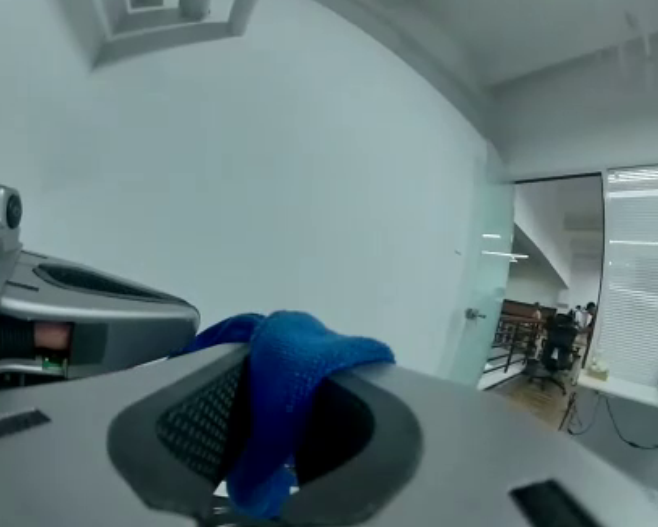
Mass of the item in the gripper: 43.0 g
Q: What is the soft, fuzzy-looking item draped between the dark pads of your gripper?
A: A blue cloth.
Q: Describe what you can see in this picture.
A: A grey gripper holds a blue cloth in a white-walled room, with another grey device at the left and an open glass door at the right leading to an area with an office chair.
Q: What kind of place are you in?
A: You are in an indoor room with plain white walls and an open doorway leading to another area.
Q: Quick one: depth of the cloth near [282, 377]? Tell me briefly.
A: The estimated depth of the cloth near [282, 377] from the camera is 8.4cm.
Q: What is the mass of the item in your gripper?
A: 43.0 g
